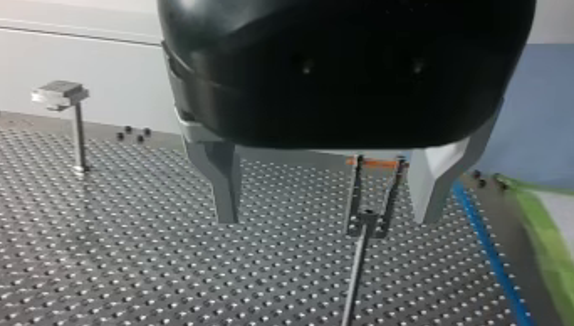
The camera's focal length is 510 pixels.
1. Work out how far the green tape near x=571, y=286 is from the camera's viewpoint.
The camera is 51.7 centimeters from the green tape near x=571, y=286.
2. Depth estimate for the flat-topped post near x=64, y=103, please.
57.0 centimeters, roughly.
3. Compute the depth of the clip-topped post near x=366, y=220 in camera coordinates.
36.4 centimeters, roughly.
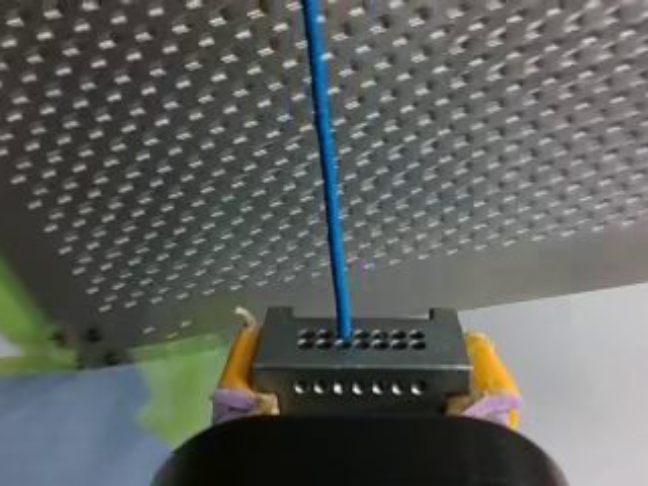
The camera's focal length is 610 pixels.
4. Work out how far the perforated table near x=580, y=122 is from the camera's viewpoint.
The camera is 36.1 centimeters from the perforated table near x=580, y=122.
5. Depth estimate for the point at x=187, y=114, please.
35.6 centimeters, roughly.
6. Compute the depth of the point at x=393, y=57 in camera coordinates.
33.5 centimeters, roughly.
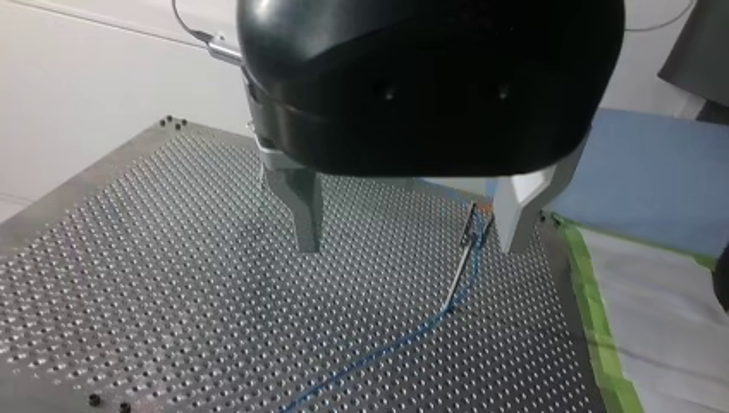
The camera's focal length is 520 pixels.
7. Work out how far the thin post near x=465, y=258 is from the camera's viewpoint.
The camera is 67.9 centimeters from the thin post near x=465, y=258.
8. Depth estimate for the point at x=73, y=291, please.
59.9 centimeters, roughly.
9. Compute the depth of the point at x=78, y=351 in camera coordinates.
52.9 centimeters, roughly.
